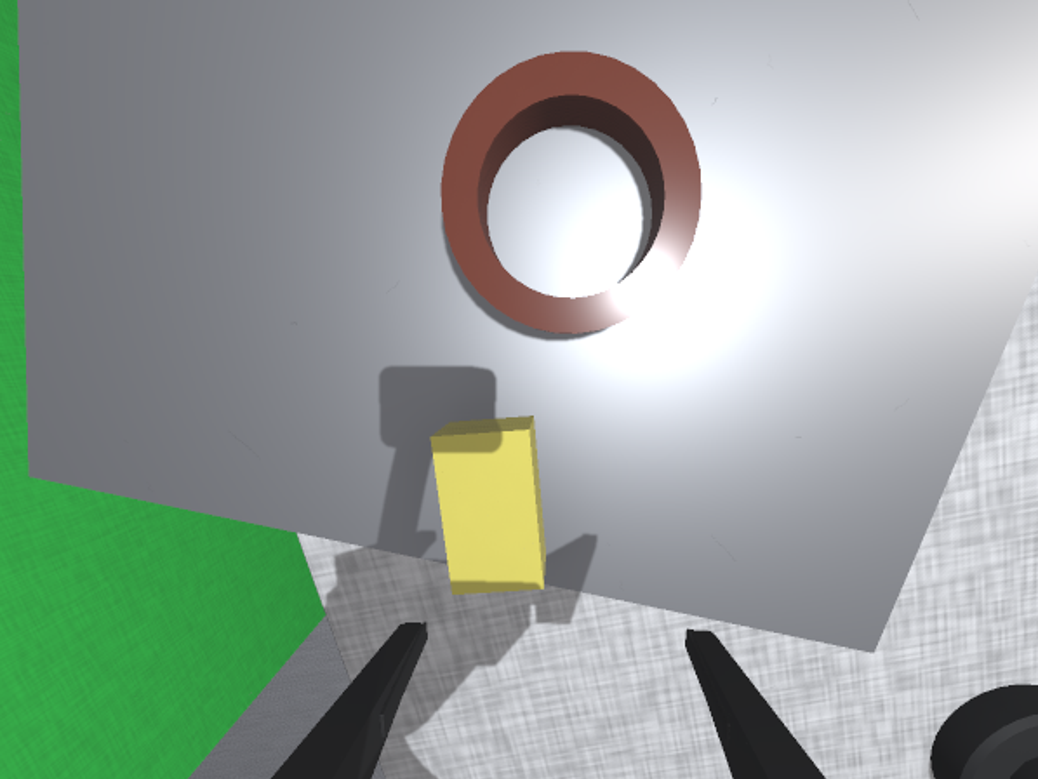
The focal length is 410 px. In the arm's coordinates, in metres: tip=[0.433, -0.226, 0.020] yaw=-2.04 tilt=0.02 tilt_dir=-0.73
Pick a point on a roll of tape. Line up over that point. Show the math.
Roll of tape: pixel (593, 106)
Where the gripper would land: (558, 492)
Offset right in the image ≈ 0.012 m
Offset up in the image ≈ 0.172 m
Image right, in the arm's axes = (cos(yaw), sin(yaw)) = (cos(-2.04), sin(-2.04)) = (-0.452, -0.892)
Image up, in the arm's axes = (-sin(yaw), cos(yaw)) = (0.892, -0.452)
Move = offset right × image right + offset up × image up = 0.012 × (-0.452, -0.892) + 0.172 × (0.892, -0.452) = (0.148, -0.088) m
New position = tip + move = (0.433, -0.226) + (0.148, -0.088) = (0.581, -0.314) m
Length of the move = √(0.148² + (-0.088)²) = 0.172 m
Already lined up (within 0.02 m)? 0.172 ≥ 0.02, so no
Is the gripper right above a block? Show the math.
Block: pixel (491, 505)
Where the gripper would land: (558, 492)
Offset right in the image ≈ -0.030 m
Offset up in the image ≈ 0.006 m (as if seen from straight overhead; perspective puts the point's pixel below the landing spot)
Image right, in the arm's axes = (cos(yaw), sin(yaw)) = (cos(-2.04), sin(-2.04)) = (-0.452, -0.892)
Image up, in the arm's axes = (-sin(yaw), cos(yaw)) = (0.892, -0.452)
Move = offset right × image right + offset up × image up = -0.030 × (-0.452, -0.892) + 0.006 × (0.892, -0.452) = (0.019, 0.024) m
New position = tip + move = (0.433, -0.226) + (0.019, 0.024) = (0.452, -0.202) m
Length of the move = √(0.019² + 0.024²) = 0.031 m
Lined up (within 0.02 m)? 0.031 ≥ 0.02, so no
